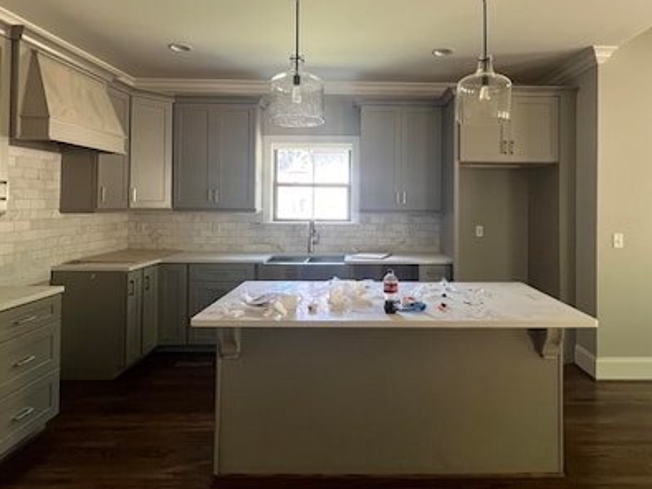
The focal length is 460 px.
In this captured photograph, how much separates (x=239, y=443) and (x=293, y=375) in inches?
17.5

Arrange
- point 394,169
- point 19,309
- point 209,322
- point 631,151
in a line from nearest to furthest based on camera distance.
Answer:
1. point 209,322
2. point 19,309
3. point 631,151
4. point 394,169

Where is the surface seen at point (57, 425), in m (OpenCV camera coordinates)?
(-1.67, 1.11, 3.21)

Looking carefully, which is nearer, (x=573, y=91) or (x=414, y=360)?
(x=414, y=360)

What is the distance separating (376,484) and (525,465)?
30.9 inches

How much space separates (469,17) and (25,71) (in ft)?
9.28

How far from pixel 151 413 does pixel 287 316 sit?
65.6 inches

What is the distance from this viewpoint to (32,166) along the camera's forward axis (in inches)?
146

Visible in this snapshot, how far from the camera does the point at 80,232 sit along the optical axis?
14.1 feet

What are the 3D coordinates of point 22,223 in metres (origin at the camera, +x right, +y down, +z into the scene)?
(-2.23, -0.18, 3.63)

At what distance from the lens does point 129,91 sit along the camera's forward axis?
4.37 metres

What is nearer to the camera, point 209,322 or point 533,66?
point 209,322

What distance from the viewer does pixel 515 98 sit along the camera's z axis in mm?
3769

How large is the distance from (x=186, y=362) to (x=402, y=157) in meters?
2.76

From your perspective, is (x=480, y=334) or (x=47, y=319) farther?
(x=47, y=319)

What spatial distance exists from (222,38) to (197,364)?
2.75 metres

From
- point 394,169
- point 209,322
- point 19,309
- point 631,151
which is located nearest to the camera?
point 209,322

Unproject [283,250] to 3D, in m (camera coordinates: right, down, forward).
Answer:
(-0.42, 0.03, 4.89)

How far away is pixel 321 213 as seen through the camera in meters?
4.91

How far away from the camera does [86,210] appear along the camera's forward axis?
4.11m

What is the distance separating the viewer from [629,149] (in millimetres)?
3406

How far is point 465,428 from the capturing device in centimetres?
247

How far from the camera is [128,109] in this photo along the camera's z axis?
14.2ft
